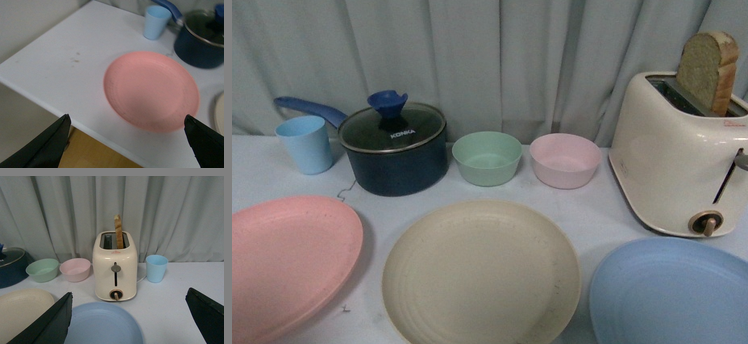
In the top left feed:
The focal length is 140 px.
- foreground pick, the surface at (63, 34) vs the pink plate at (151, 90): pink plate at (151, 90)
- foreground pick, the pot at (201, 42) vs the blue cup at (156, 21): pot
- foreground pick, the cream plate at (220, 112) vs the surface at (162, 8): cream plate at (220, 112)
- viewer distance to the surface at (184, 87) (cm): 35.3
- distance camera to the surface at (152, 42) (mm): 494
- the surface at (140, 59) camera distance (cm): 41.2
